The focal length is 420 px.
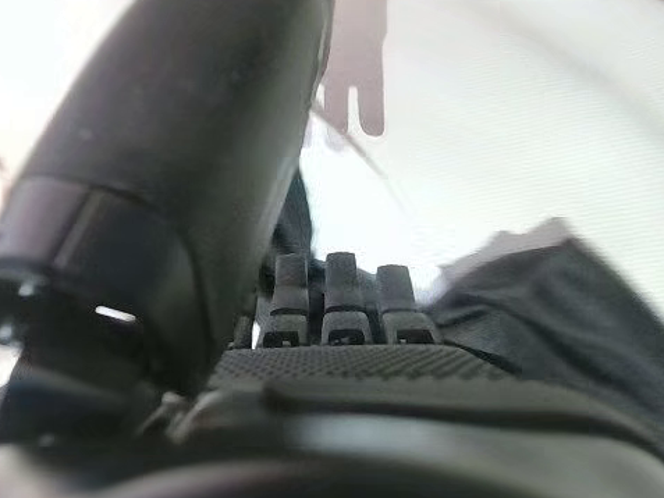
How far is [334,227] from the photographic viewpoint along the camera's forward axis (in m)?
0.306

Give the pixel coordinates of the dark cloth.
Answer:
(600, 331)

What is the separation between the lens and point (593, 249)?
0.262 meters

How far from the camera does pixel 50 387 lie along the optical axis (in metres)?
0.050

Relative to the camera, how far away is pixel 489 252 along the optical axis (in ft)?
0.906
